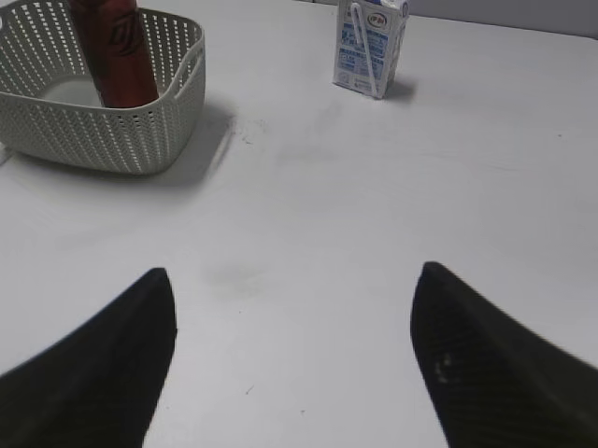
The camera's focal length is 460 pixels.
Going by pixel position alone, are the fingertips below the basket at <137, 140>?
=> yes
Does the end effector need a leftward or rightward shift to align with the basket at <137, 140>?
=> left
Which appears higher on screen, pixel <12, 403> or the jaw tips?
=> the jaw tips
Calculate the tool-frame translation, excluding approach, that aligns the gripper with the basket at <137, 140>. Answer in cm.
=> left by 12.6 and down by 3.4
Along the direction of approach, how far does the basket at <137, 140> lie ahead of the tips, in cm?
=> 27.2
